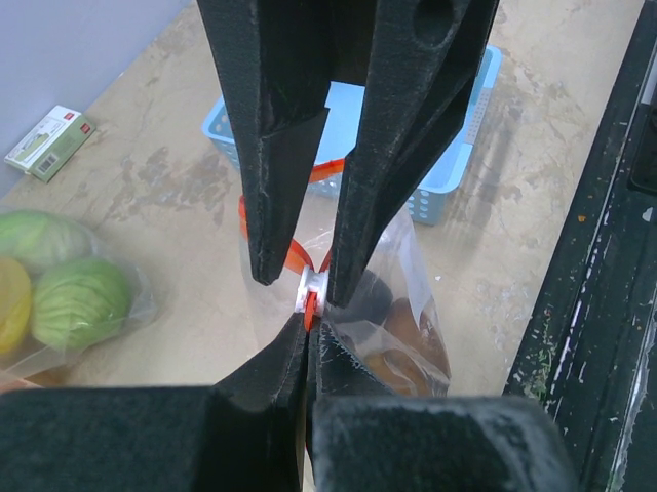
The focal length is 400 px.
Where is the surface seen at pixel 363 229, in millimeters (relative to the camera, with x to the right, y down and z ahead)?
(8, -5, 104)

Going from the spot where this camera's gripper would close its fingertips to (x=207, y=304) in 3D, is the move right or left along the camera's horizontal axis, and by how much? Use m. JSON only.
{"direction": "left", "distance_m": 0.134}

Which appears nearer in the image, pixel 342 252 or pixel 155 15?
pixel 342 252

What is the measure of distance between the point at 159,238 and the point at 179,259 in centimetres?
4.5

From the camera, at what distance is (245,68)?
0.092 metres

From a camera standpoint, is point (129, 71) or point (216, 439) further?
point (129, 71)

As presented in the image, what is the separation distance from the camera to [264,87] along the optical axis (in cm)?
9.4

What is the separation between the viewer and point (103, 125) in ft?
1.996

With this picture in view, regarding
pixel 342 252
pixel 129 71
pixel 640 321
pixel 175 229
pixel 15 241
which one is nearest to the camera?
pixel 342 252

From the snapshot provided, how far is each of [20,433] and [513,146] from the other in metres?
0.533

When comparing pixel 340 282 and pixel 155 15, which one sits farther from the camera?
pixel 155 15

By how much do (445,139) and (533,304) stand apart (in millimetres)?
324

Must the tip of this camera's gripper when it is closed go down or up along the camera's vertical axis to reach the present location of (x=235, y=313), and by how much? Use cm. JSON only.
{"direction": "down", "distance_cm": 4.6}

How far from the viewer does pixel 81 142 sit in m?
0.593

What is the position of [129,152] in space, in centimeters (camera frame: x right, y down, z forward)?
(-29.5, -14.1, 57.4)

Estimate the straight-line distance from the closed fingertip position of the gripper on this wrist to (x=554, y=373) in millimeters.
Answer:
320

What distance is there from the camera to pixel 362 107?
0.293 feet

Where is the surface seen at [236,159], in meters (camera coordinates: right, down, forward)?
(-0.119, -0.111, 0.491)

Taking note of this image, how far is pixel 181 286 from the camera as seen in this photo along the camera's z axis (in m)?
0.466

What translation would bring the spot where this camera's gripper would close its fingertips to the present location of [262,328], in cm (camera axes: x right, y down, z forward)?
(-6.8, 6.0, 27.8)

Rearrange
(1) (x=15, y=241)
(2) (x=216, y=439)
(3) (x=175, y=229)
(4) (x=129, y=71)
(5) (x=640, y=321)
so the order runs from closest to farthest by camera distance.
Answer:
(2) (x=216, y=439) → (5) (x=640, y=321) → (1) (x=15, y=241) → (3) (x=175, y=229) → (4) (x=129, y=71)

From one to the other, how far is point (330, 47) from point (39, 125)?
63.5 cm

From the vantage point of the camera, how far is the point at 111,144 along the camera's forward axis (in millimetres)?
588

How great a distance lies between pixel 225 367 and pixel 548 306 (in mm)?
335

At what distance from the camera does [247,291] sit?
1.457 feet

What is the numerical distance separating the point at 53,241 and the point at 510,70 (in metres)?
0.604

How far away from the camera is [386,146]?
0.299ft
